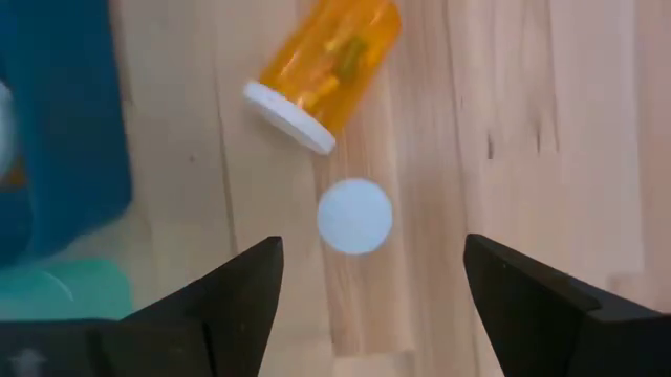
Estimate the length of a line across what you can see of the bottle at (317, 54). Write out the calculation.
True span ≈ 3.8 cm
Edge pixels: (290, 38), (367, 84)
Apparent span = √((367 - 290)² + (84 - 38)²) = 90 px
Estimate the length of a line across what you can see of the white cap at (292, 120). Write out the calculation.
True span ≈ 4.2 cm
Edge pixels: (246, 87), (332, 148)
Apparent span = √((332 - 246)² + (148 - 87)²) = 105 px
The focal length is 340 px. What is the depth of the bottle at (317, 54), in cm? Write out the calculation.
Depth = focal length · true span / apparent span = 340 · 3.8 / 90 = 14.4 cm
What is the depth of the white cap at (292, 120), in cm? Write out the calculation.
Depth = focal length · true span / apparent span = 340 · 4.2 / 105 = 13.6 cm
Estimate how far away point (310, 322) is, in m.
0.178
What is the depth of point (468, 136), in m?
0.176
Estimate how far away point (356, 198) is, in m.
0.114
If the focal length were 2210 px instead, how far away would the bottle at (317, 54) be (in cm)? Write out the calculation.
Depth = focal length · true span / apparent span = 2210 · 3.8 / 90 = 93.3 cm
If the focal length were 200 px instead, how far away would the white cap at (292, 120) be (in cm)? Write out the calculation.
Depth = focal length · true span / apparent span = 200 · 4.2 / 105 = 8.0 cm
